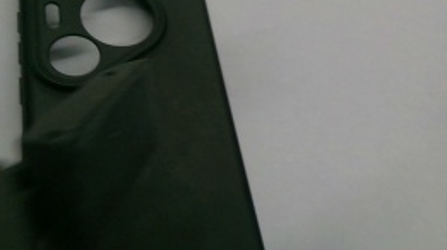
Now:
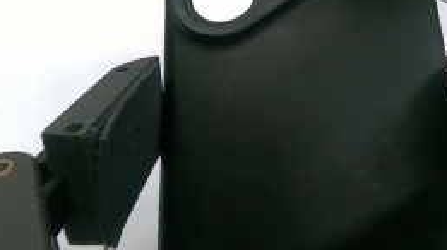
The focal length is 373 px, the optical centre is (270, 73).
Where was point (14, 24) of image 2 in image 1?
out of view
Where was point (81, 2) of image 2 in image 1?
out of view
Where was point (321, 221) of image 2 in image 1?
out of view
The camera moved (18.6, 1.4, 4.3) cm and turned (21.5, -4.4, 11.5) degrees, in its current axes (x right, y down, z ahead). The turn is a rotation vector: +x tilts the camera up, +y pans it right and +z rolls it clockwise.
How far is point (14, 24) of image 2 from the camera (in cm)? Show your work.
In image 1: out of view, so can't triangulate
Depth ≈ 24.1 cm
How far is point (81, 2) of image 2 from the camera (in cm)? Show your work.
In image 1: out of view, so can't triangulate
Depth ≈ 27.8 cm
